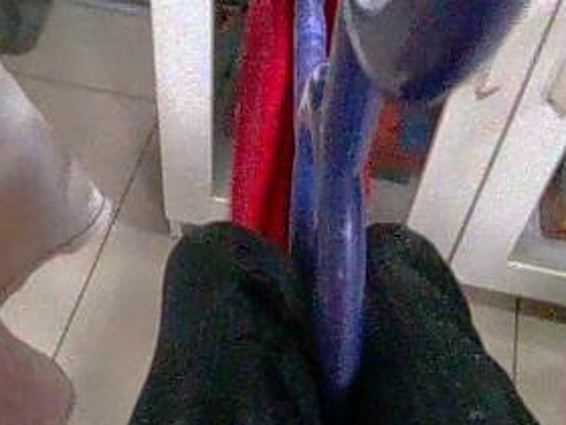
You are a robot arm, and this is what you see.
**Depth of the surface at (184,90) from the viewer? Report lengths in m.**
About 0.880 meters.

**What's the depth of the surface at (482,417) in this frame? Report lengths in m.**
0.065 meters, roughly.

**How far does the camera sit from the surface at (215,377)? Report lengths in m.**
Looks like 0.065 meters.

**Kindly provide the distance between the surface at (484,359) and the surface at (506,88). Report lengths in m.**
~0.748 meters

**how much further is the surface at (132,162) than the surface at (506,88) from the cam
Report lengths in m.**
Roughly 0.393 meters.

